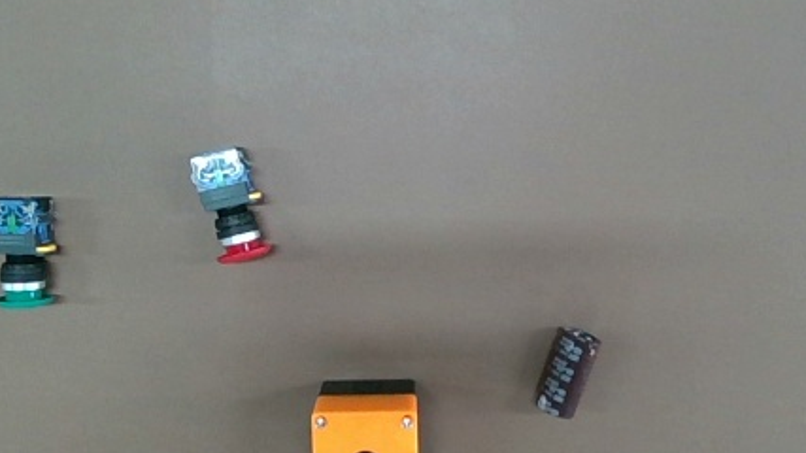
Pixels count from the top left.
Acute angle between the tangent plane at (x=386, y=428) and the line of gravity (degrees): 83 deg
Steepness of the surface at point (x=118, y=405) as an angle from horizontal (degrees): 0 deg
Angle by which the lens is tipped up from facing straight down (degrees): 9 deg
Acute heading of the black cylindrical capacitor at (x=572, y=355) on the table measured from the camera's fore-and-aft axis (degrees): 22 deg
